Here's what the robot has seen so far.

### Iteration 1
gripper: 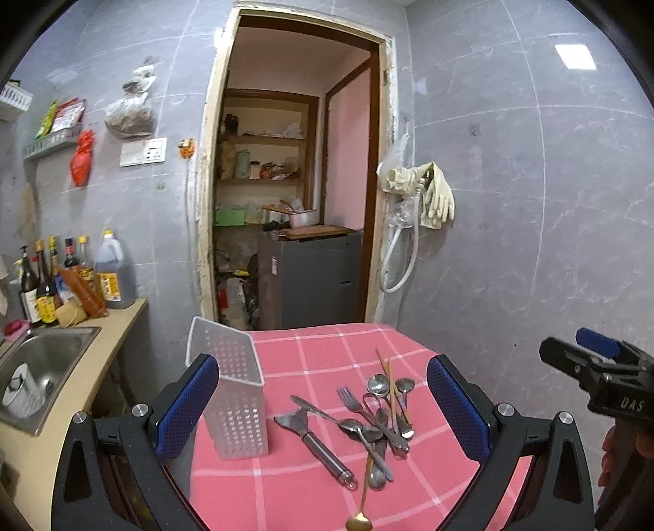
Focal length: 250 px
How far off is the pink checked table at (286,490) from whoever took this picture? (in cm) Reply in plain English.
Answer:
From the lens, the pink checked table at (286,490) is about 22.4 centimetres away.

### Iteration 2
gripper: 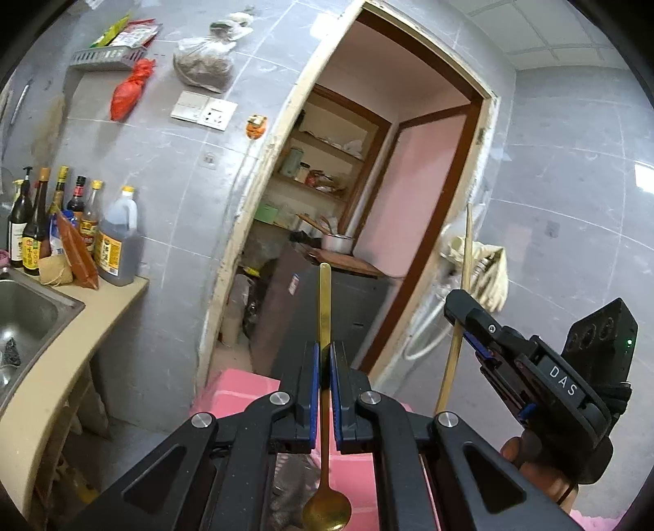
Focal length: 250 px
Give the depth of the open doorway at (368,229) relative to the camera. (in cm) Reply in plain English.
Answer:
The camera is separated from the open doorway at (368,229) by 183.1 centimetres.

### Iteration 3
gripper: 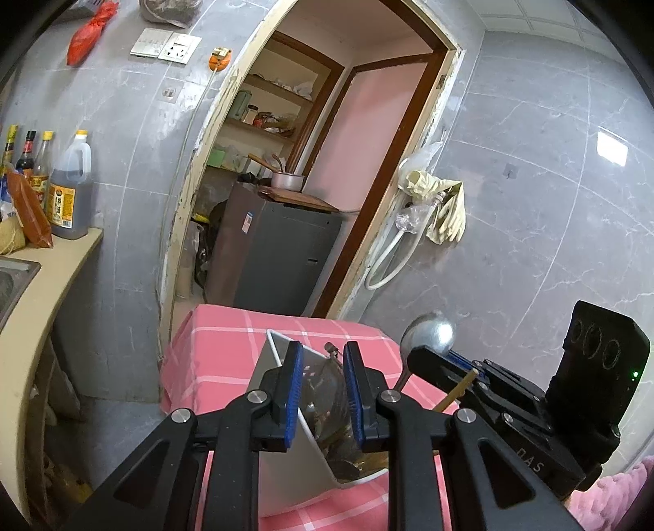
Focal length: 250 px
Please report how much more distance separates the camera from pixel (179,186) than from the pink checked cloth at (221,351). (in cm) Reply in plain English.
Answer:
Taking the pink checked cloth at (221,351) as the reference, pixel (179,186) is farther away by 19.1 centimetres.
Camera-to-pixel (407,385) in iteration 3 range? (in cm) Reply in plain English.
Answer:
The range from the camera to pixel (407,385) in iteration 3 is 46.0 centimetres.
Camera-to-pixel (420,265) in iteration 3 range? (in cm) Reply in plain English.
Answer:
From the look of it, pixel (420,265) in iteration 3 is 95.9 centimetres from the camera.
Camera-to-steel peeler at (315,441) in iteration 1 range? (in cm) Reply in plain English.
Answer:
The range from the camera to the steel peeler at (315,441) in iteration 1 is 29.3 centimetres.
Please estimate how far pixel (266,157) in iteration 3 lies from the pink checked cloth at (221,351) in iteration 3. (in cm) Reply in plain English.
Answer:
The direct distance between pixel (266,157) in iteration 3 and the pink checked cloth at (221,351) in iteration 3 works out to 191.6 centimetres.
